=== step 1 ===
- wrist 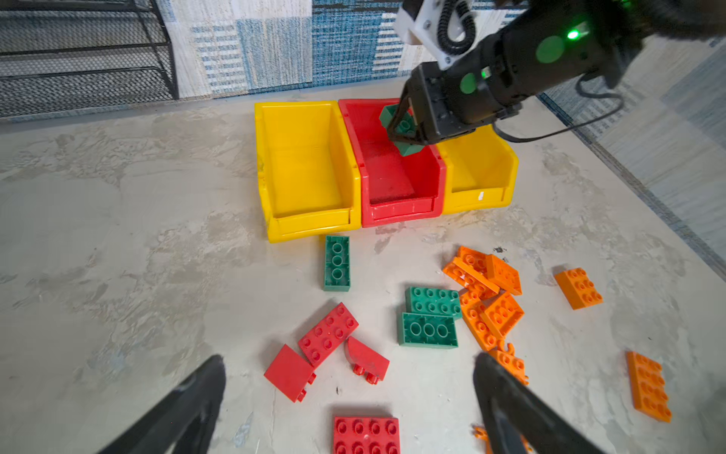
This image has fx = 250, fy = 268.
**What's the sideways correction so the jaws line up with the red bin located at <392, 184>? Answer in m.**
Right 0.076 m.

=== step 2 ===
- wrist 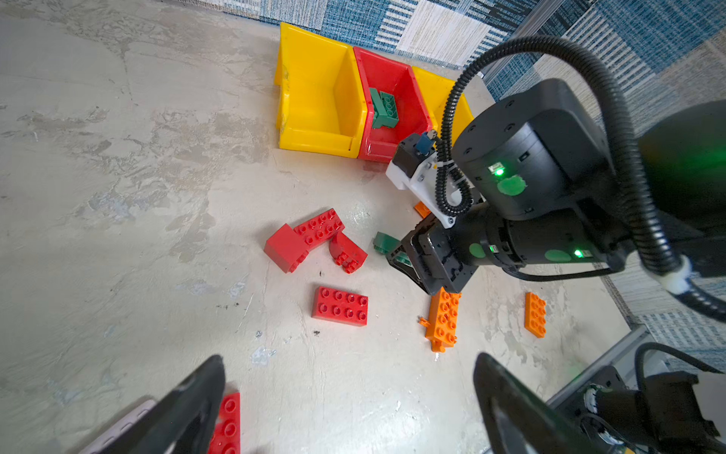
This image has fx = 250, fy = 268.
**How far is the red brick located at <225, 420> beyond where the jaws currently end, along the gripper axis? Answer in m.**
0.063 m.

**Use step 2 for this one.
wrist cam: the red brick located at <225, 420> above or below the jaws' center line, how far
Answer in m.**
Down 0.156 m.

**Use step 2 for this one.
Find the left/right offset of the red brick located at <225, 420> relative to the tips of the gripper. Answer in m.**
Left 0.104 m.

